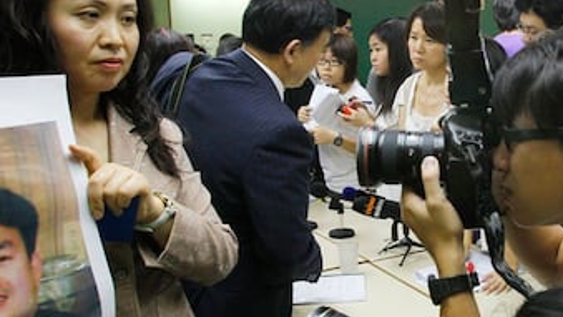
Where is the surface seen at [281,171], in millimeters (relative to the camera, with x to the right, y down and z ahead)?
(6, 32, 1597)

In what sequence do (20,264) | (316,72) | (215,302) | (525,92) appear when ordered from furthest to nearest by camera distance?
1. (316,72)
2. (215,302)
3. (525,92)
4. (20,264)

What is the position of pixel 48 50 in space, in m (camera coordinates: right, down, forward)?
(-0.32, -0.15, 1.09)

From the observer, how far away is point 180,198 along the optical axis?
1.17 m

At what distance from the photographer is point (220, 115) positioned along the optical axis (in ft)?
5.45

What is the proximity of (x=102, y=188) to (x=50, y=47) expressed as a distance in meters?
0.26

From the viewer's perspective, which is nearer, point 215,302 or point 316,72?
point 215,302

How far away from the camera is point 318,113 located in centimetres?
309

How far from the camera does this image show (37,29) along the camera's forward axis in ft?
3.60

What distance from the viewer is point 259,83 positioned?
171 cm

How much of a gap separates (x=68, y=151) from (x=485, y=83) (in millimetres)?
672

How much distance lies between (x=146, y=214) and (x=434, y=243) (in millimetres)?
524

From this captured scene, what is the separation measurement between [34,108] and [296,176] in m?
0.77

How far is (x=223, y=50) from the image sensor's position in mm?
4253

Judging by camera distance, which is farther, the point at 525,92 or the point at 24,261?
the point at 525,92

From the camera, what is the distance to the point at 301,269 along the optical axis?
1675 millimetres

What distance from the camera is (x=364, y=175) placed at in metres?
1.33

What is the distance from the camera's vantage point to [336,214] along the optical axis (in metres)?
3.04

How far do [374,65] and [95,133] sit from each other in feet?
9.35

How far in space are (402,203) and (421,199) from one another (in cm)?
5

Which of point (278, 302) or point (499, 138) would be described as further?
point (278, 302)

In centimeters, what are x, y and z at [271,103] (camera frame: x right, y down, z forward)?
(-1, -13, 167)

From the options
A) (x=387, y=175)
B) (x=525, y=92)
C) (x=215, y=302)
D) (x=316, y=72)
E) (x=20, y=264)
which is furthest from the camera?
(x=316, y=72)
